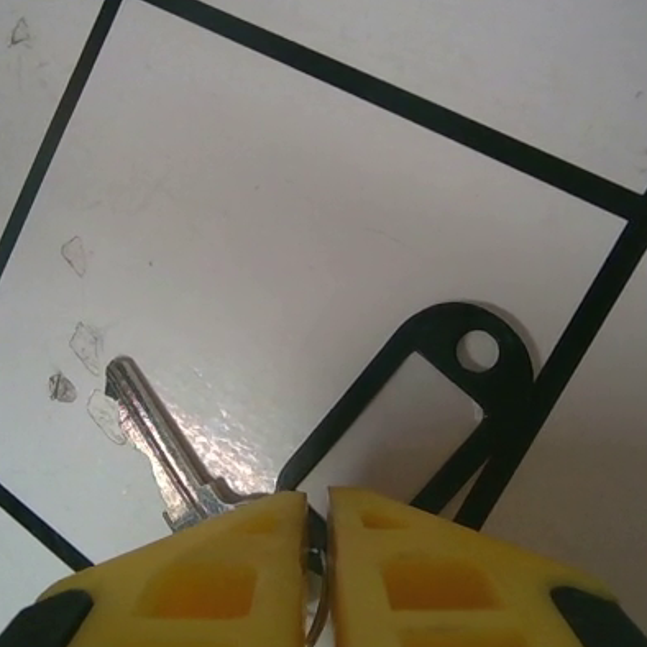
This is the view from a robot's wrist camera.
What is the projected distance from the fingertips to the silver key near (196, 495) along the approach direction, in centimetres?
1.7
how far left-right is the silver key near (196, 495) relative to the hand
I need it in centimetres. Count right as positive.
-2.1
